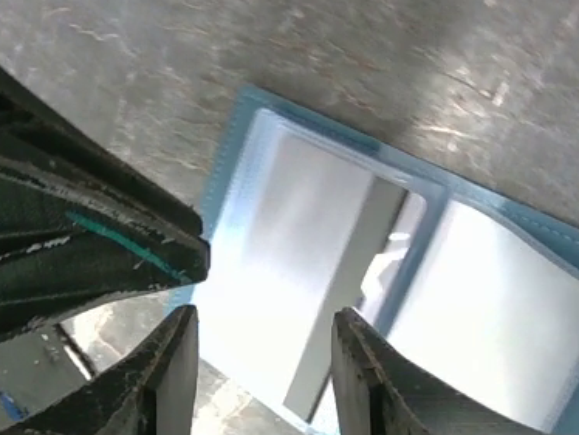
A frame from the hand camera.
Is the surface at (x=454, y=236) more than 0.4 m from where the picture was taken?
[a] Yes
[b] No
b
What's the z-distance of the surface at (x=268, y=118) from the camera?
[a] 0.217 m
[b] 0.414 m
a
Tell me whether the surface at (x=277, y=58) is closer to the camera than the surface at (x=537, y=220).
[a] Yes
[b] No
b
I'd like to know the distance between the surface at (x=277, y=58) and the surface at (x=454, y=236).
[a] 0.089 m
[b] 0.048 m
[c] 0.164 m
a
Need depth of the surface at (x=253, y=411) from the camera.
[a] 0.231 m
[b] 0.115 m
a
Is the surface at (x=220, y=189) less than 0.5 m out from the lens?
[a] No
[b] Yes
b
